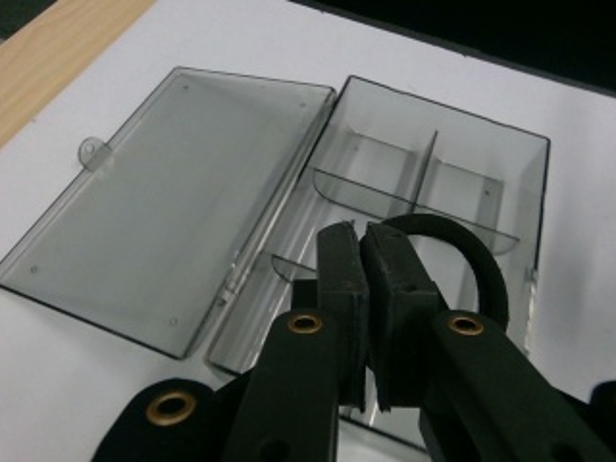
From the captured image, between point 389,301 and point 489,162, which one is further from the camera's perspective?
point 489,162

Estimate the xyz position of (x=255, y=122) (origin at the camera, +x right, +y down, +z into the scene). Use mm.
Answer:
(-35, -73, 282)

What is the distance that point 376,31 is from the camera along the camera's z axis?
0.341m

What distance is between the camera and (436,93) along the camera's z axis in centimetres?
30.9

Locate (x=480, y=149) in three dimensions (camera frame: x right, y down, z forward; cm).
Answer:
(10.7, -5.1, 25.6)

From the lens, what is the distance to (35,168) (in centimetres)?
25.7

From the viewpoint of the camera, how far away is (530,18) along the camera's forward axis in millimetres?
347

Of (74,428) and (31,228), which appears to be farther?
(31,228)

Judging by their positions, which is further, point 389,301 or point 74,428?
point 74,428

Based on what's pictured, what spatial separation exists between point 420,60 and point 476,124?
4.35 inches

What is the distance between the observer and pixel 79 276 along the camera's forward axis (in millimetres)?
224

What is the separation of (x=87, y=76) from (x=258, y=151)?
5.49 inches

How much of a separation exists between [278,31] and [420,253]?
0.708 ft

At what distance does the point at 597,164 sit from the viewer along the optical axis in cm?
28.2

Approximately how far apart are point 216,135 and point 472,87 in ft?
0.640

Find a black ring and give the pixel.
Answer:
[457, 255]

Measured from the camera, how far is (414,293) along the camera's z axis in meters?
0.076

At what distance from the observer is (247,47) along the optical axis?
0.323 meters
